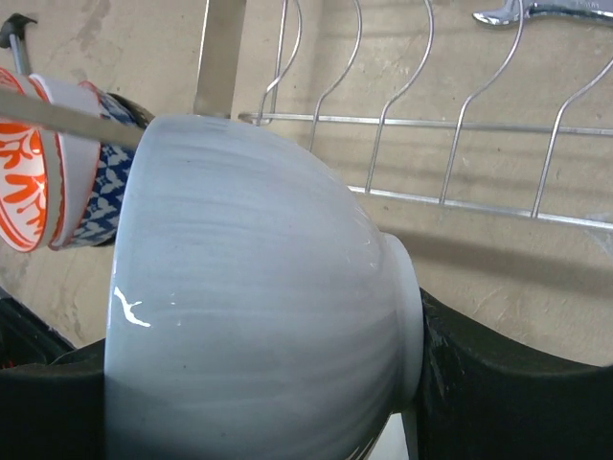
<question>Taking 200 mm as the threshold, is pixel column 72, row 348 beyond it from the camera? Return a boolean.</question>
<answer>True</answer>
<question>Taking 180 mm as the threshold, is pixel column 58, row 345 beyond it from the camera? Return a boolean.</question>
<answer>True</answer>
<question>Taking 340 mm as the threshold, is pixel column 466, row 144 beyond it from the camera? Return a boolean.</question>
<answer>False</answer>
